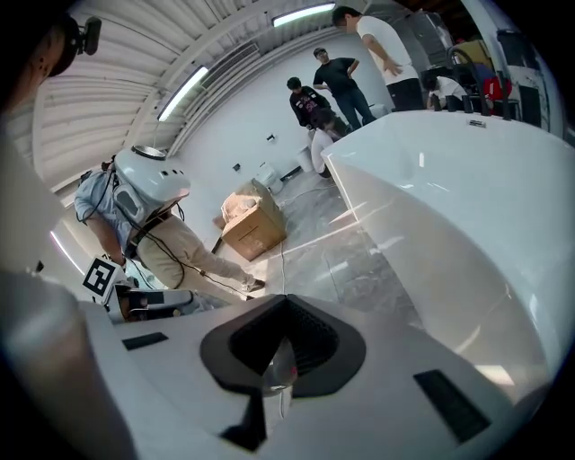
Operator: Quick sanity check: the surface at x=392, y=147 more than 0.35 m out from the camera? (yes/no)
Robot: Yes.
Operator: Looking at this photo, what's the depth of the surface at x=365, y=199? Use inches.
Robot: I'd estimate 21.2 in.
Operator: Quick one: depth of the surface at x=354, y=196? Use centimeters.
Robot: It's about 69.5 cm away.
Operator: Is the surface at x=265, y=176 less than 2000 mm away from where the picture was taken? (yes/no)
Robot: No.
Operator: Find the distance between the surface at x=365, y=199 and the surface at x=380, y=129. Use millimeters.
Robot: Somewhere around 689 mm.
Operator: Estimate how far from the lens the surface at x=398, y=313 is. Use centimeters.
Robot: Around 45.4 cm.
